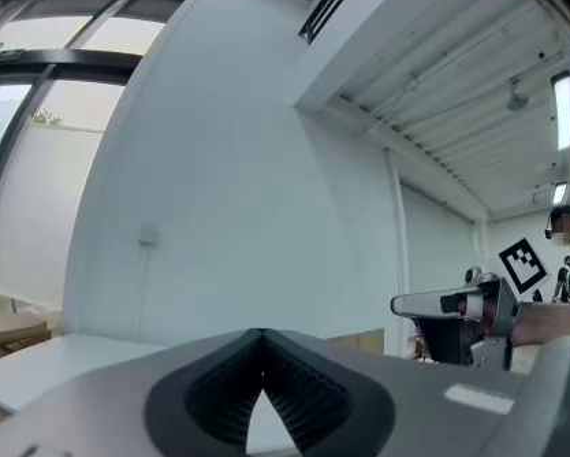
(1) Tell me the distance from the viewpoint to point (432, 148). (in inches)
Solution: 93.8 in
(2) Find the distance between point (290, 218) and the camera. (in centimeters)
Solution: 129.2 cm
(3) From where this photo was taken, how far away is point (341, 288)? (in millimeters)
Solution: 1365 mm
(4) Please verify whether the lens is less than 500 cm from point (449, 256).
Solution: yes
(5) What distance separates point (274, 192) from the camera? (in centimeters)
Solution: 127.7 cm
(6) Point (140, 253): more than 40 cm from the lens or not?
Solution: yes
